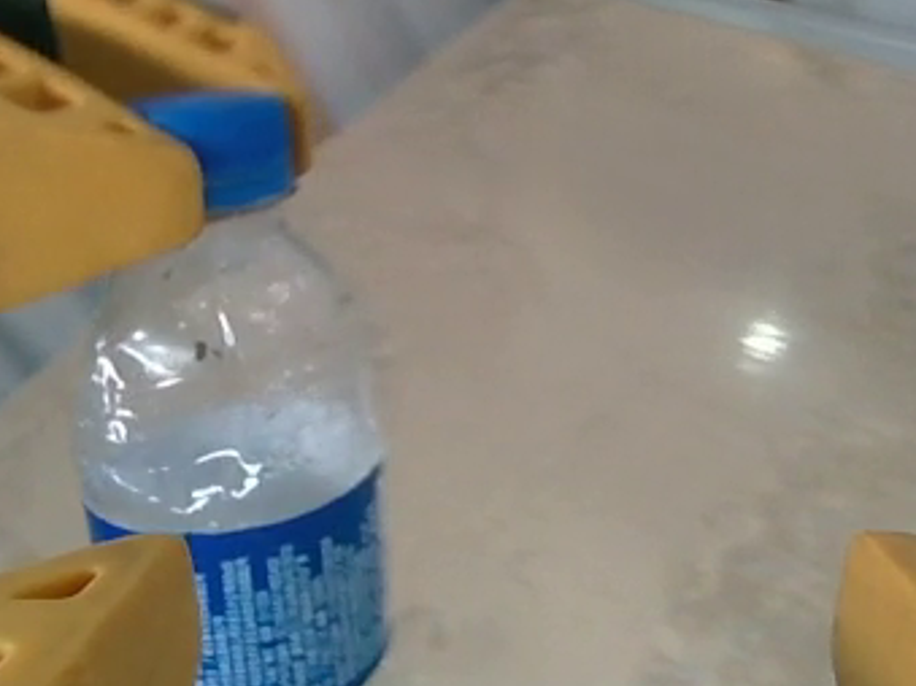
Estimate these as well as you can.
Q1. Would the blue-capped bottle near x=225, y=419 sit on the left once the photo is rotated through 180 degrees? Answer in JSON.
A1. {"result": "no"}

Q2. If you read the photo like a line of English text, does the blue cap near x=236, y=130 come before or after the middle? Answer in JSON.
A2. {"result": "before"}

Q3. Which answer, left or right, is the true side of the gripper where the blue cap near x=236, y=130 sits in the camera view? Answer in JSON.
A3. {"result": "left"}

